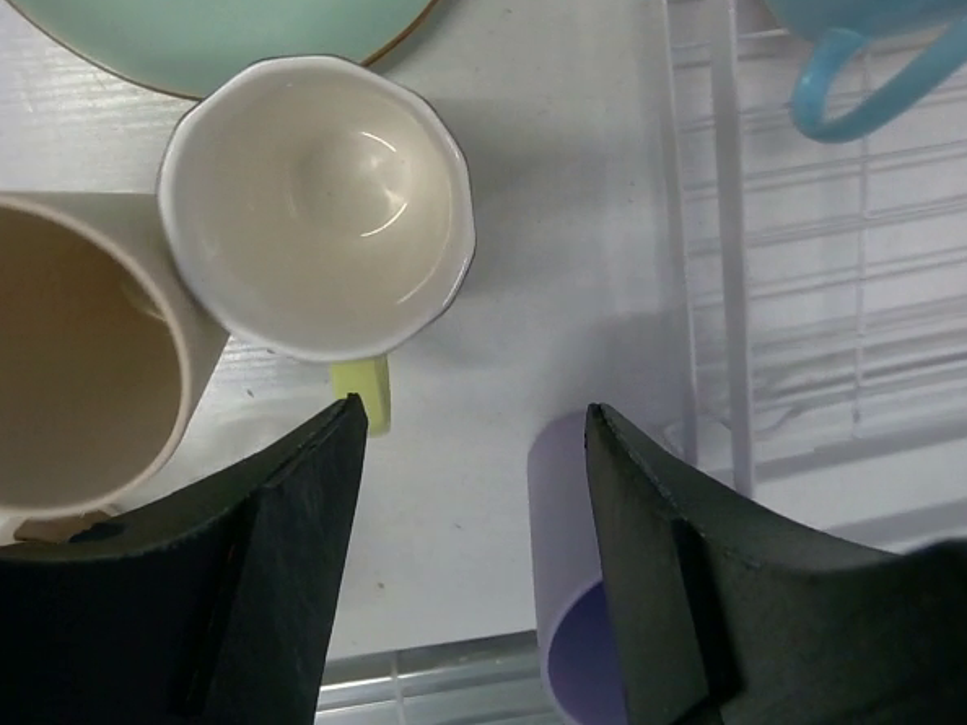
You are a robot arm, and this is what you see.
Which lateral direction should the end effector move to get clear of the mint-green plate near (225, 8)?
right
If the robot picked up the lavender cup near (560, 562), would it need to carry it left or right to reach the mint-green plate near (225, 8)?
left
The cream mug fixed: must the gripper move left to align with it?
yes
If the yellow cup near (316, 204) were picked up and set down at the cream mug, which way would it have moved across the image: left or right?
left
